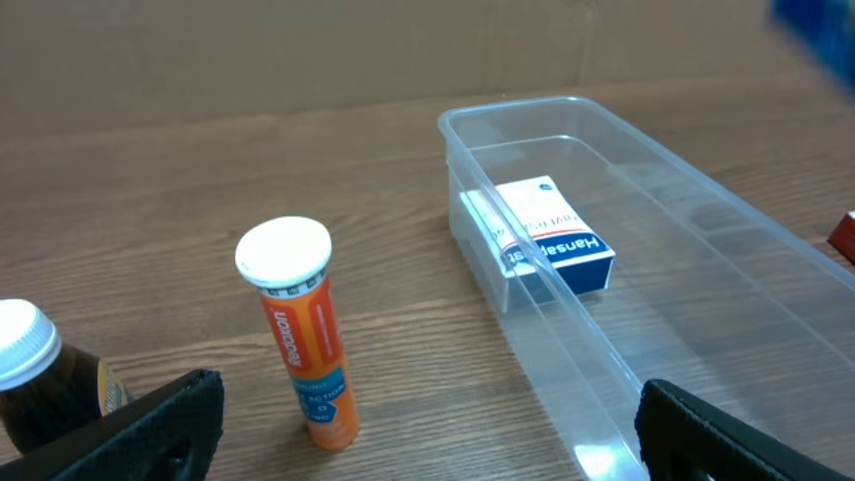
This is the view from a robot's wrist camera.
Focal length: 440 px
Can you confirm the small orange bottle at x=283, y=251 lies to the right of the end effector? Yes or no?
No.
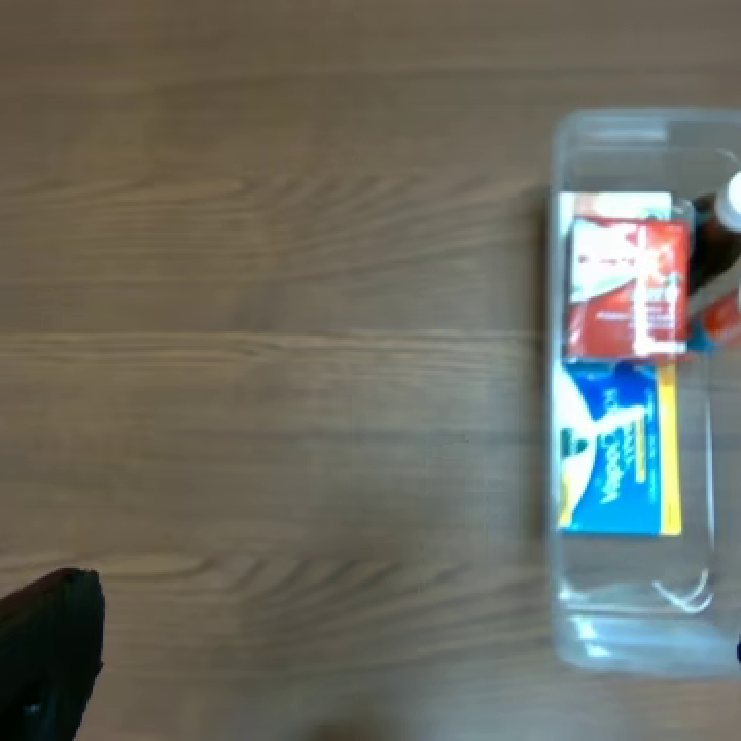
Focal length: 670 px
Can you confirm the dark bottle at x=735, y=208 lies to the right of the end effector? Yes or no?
Yes.
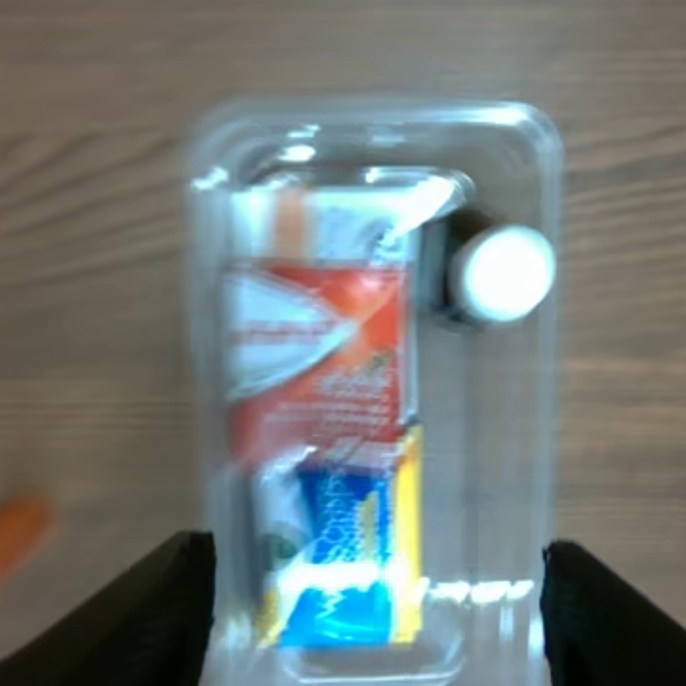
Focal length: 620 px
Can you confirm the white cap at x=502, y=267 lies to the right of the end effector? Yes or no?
Yes.
